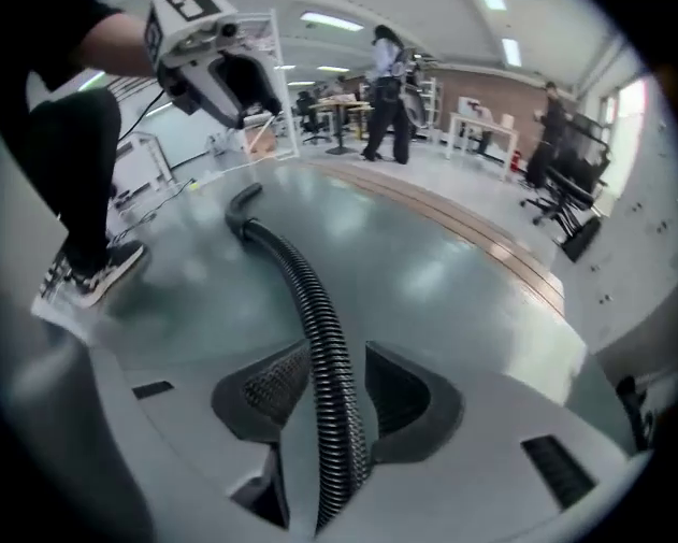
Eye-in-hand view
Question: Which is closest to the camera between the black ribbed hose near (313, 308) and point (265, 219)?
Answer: The black ribbed hose near (313, 308)

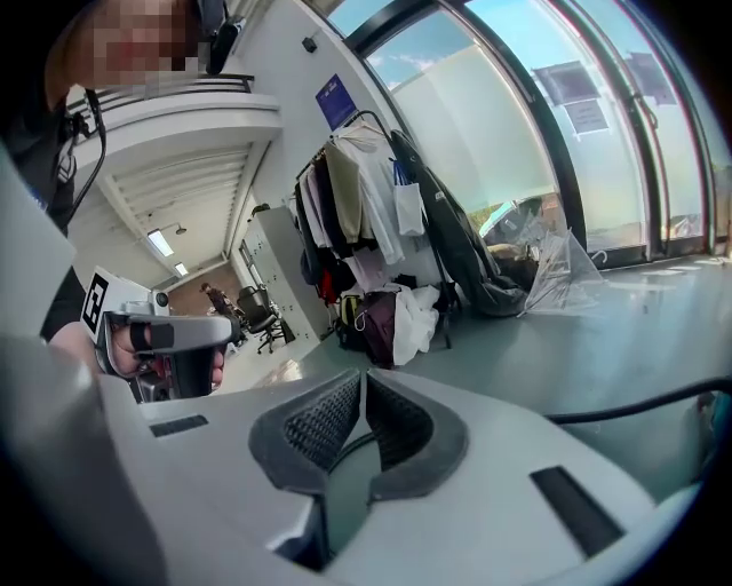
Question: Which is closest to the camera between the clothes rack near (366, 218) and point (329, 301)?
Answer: The clothes rack near (366, 218)

